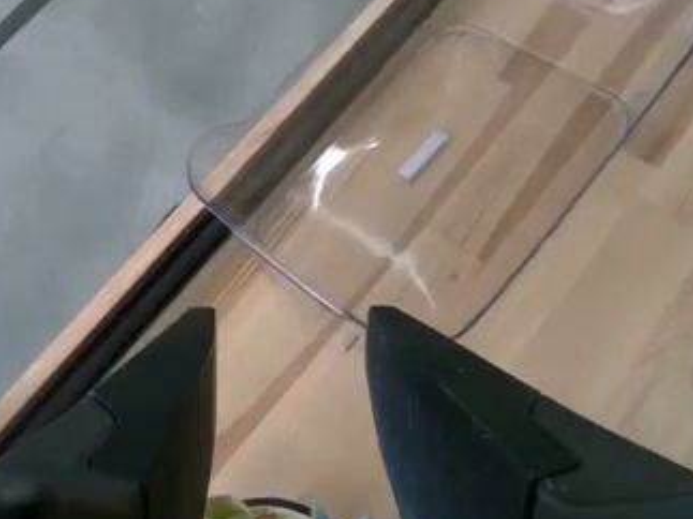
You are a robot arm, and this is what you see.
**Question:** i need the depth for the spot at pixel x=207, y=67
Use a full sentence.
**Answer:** The camera depth at the spot at pixel x=207, y=67 is 164.1 centimeters.

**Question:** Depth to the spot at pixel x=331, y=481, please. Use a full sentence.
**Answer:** The spot at pixel x=331, y=481 appears at a camera distance of 39.7 centimeters.

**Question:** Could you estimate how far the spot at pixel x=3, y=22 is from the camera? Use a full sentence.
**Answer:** The spot at pixel x=3, y=22 lies at roughly 178.2 centimeters from the camera.

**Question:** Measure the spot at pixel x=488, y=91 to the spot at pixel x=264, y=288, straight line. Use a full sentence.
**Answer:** Between the spot at pixel x=488, y=91 and the spot at pixel x=264, y=288, the distance is 20.2 centimeters.

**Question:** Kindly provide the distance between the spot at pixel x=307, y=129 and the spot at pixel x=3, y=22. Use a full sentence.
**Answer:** A straight line from the spot at pixel x=307, y=129 to the spot at pixel x=3, y=22 would be 169.9 centimeters long.

